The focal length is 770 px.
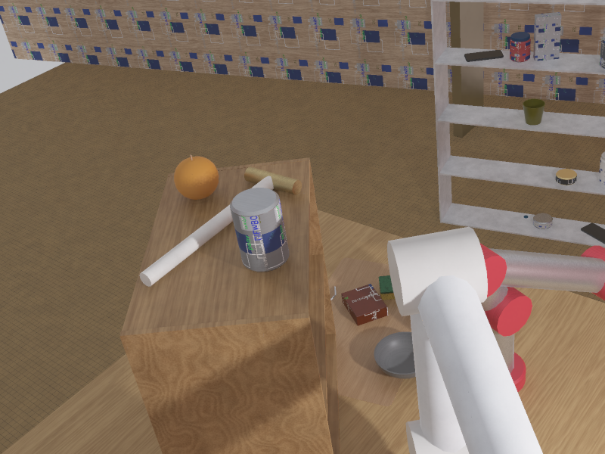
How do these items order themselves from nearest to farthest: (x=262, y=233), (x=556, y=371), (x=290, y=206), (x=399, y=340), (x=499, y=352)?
(x=499, y=352) < (x=262, y=233) < (x=290, y=206) < (x=556, y=371) < (x=399, y=340)

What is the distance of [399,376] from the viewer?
151.3cm

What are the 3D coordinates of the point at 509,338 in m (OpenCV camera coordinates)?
(0.383, 0.207, 1.422)

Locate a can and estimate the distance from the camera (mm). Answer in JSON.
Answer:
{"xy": [260, 229], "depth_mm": 1115}

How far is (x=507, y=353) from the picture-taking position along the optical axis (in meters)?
1.440

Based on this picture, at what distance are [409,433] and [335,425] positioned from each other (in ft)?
0.961

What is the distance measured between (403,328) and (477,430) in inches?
31.50

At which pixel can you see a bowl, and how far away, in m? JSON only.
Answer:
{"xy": [396, 356], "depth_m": 1.598}

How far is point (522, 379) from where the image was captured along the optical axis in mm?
1467

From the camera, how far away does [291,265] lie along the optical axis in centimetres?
116.9

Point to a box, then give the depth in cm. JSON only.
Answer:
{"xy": [364, 304], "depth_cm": 171.0}

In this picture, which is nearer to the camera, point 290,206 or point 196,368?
point 196,368

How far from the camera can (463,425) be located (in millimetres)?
892

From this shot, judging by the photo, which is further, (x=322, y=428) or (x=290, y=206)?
(x=290, y=206)

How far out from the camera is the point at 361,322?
169.4cm

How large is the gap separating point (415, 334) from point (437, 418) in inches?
5.62

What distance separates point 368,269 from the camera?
185.5cm

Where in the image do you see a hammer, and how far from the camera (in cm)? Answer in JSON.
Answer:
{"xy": [215, 225], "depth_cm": 125.1}

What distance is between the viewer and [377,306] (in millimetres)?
1698

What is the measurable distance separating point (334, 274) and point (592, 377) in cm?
63.6

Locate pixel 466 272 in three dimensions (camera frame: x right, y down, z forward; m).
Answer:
(0.210, 0.058, 0.981)
